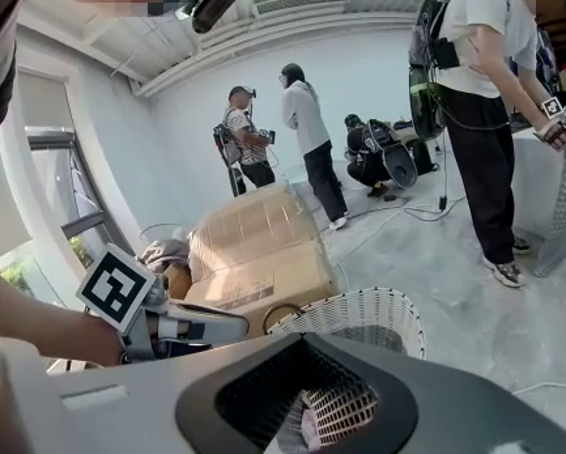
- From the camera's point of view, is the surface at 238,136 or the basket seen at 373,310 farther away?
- the surface at 238,136
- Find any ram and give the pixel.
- not in frame
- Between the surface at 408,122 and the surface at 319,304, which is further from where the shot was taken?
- the surface at 408,122
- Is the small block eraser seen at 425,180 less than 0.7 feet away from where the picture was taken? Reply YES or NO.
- not in frame
